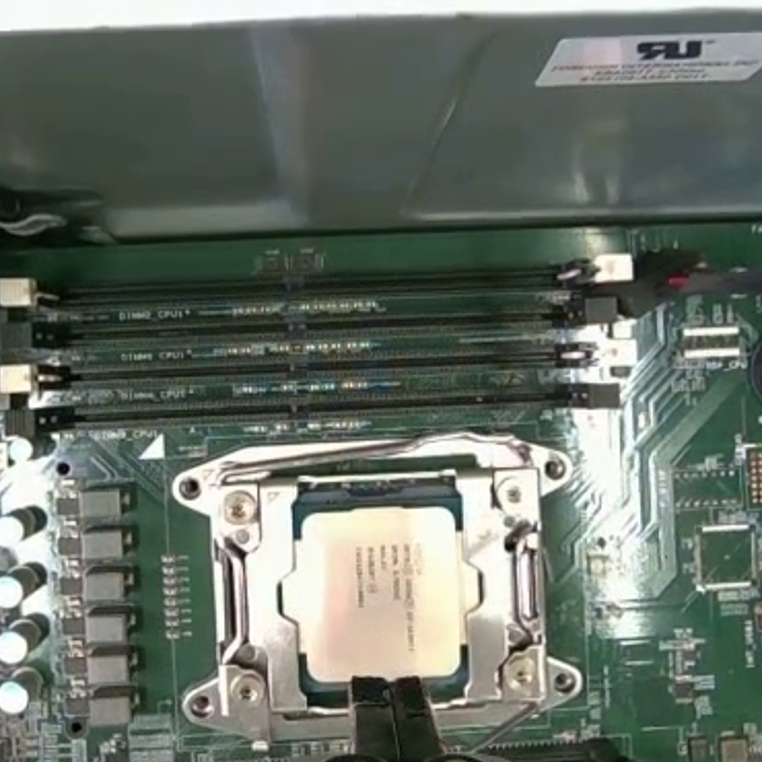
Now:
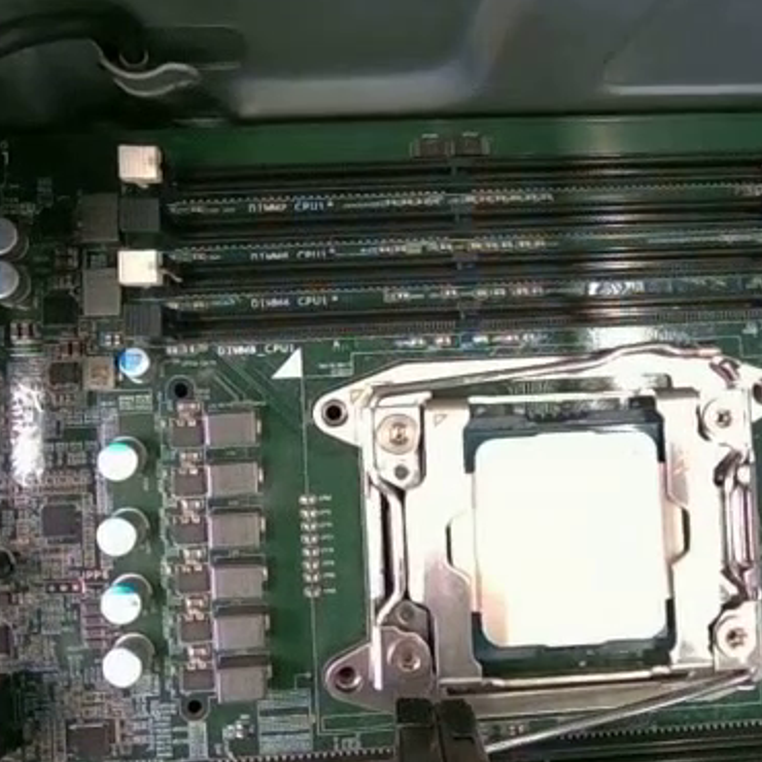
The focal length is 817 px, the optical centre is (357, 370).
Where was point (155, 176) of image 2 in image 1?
[29, 302]
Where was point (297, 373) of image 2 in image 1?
[160, 455]
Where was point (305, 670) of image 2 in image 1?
[167, 698]
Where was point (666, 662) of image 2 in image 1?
[461, 695]
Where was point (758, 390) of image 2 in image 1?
[551, 467]
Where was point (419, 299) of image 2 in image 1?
[261, 392]
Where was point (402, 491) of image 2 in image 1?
[244, 553]
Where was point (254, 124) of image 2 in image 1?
[125, 243]
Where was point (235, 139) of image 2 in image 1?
[108, 257]
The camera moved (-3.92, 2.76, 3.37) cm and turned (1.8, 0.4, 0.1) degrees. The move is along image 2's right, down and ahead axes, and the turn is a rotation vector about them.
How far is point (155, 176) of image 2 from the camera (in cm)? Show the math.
Same point in image 1: (29, 302)
Lens distortion: small
Corrected for the turn = (29, 302) rotated by (-1.8, -0.4, -0.1) degrees = (23, 328)
Shift in y = 328 - 176 = 152 px
Pixels from centre = 328 - 370 = -42 px
Depth = (focal length * move down - pixels from centre * move ahead) / shift = (817 * 2.76 - (-42) * 3.37) / 152 = (2254.92 - (-141.54)) / 152 = 2396.46 / 152 = 15.8 cm
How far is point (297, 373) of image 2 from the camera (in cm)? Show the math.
Same point in image 1: (160, 455)
Lens distortion: small
Corrected for the turn = (160, 455) rotated by (-1.8, -0.4, -0.1) degrees = (153, 482)
Shift in x = 153 - 297 = -144 px
Pixels from centre = 153 - 357 = -204 px
Depth = (focal length * move right - pixels from centre * move ahead) / shift = (817 * (-3.92) - (-204) * 3.37) / (-144) = (-3202.64 - (-687.48)) / (-144) = -2515.16 / (-144) = 17.5 cm
